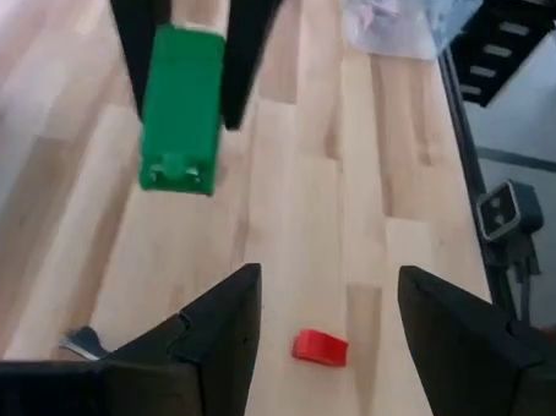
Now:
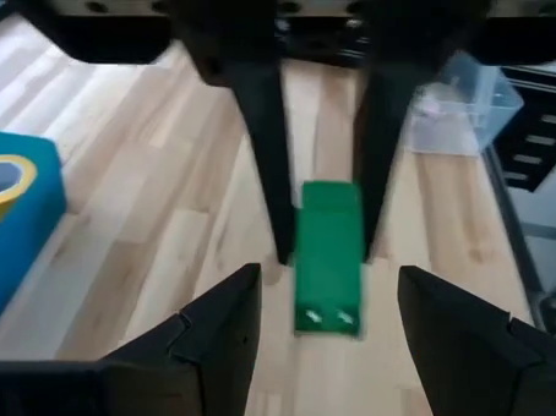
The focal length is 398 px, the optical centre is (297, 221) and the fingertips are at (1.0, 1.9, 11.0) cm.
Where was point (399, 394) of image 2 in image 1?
[345, 292]
